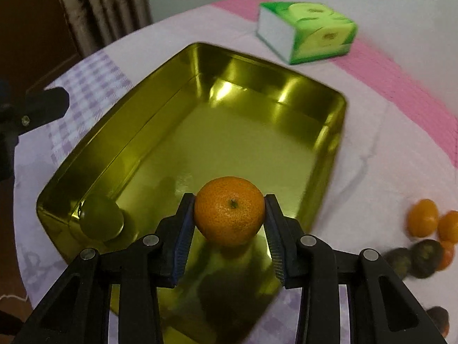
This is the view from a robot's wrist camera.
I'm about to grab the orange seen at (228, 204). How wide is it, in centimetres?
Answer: 3.6 centimetres
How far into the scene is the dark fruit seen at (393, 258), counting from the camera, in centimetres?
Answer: 11.6 centimetres
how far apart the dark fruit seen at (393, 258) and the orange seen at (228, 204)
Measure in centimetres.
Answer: 14.7 centimetres
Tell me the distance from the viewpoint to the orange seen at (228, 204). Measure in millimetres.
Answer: 100 millimetres
